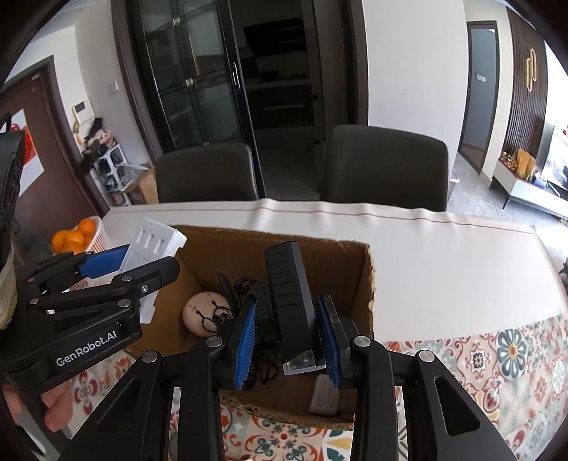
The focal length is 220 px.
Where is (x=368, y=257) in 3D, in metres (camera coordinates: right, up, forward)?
(0.067, -0.011, 0.172)

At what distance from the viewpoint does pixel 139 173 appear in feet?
4.593

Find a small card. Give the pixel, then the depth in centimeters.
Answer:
(325, 395), 18.0 centimeters

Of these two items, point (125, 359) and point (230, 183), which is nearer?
point (125, 359)

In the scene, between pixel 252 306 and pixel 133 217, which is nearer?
pixel 252 306

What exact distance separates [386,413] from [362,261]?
0.161 metres

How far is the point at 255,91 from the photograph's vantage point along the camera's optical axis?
252.7cm

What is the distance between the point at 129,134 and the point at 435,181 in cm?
197.4

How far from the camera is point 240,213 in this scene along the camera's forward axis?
19.21 inches

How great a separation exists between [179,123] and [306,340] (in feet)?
5.652

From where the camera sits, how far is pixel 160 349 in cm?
22.8

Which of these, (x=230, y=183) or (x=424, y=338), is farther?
(x=230, y=183)

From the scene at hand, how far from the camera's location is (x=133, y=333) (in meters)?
0.077

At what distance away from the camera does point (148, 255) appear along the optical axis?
0.466 ft

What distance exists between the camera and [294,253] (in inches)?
4.70

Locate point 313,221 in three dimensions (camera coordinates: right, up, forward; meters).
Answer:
(0.053, 0.045, 0.440)

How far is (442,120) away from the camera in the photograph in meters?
0.869

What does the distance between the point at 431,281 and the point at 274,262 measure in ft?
1.043
